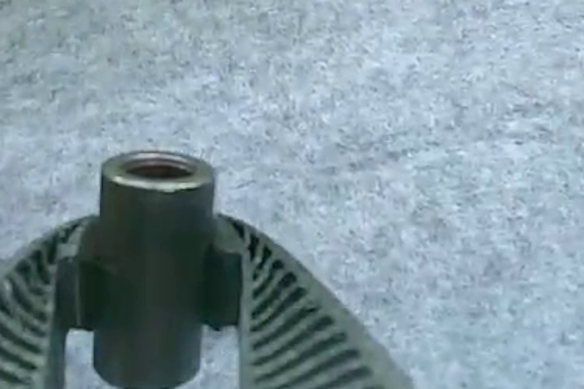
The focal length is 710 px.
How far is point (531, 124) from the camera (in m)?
0.218
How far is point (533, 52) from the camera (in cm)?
23.3
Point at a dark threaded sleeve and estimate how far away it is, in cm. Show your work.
Position in the image: (152, 319)
Edges: (78, 271), (211, 271)
Span in the image = 211 − 78 = 133 px
Actual span ≈ 2.1 cm
Depth = focal length × actual span ÷ span in the image = 710 × 2.1 ÷ 133 = 11.2 cm
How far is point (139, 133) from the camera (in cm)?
23.3
